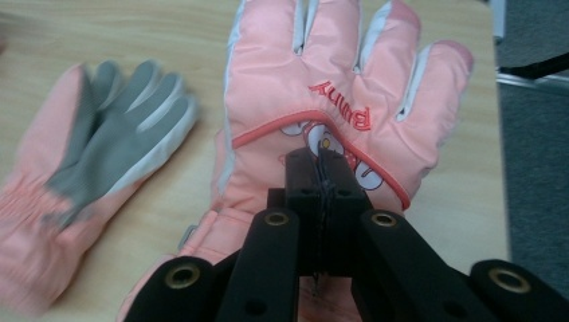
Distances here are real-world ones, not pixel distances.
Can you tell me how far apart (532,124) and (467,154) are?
39.32 inches

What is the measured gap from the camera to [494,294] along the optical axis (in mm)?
51

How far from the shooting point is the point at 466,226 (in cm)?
20.5

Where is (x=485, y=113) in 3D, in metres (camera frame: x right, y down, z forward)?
(0.177, -0.042, 0.255)

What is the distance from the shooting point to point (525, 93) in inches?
40.24

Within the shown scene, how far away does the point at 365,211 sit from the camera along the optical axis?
7.5cm

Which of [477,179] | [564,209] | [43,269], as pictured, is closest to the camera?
[43,269]

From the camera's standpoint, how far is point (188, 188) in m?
0.24

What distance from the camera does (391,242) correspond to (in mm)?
63

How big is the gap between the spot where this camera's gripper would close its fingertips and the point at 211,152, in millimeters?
160

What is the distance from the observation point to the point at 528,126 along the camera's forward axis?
0.96m

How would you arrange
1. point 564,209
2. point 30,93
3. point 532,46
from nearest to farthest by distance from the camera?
1. point 30,93
2. point 564,209
3. point 532,46

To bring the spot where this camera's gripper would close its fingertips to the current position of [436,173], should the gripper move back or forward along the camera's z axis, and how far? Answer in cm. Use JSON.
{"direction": "forward", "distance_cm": 11.5}

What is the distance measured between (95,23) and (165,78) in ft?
0.63

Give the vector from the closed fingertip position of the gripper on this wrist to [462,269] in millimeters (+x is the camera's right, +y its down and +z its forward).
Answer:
(109, 65, 79)

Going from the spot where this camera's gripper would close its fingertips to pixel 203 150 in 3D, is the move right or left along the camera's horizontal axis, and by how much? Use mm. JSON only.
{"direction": "left", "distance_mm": 79}

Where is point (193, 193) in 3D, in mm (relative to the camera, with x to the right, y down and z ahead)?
(-72, 27, 234)

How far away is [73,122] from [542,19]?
1676mm

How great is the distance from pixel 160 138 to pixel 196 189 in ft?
0.17

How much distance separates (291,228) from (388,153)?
2.36 inches

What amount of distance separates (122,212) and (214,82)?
0.15 meters

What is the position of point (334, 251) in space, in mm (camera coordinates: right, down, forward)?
(14, 25, 79)

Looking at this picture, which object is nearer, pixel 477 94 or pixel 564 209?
pixel 477 94

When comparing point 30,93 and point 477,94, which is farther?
point 30,93

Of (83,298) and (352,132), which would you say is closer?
(352,132)

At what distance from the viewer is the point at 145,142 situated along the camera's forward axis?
23.2 centimetres

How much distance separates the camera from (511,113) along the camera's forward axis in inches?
38.78
